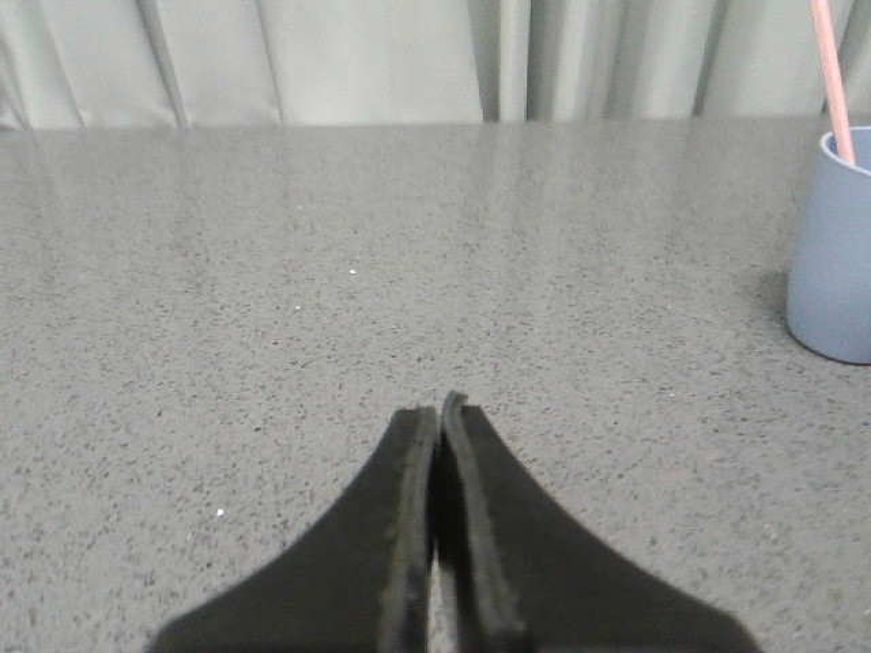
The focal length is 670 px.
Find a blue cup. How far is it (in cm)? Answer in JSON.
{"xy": [830, 278], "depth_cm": 32.9}
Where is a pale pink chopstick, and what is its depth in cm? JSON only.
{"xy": [824, 33], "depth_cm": 32.1}
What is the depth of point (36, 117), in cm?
62.9
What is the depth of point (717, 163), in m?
0.580
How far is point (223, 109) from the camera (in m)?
0.632
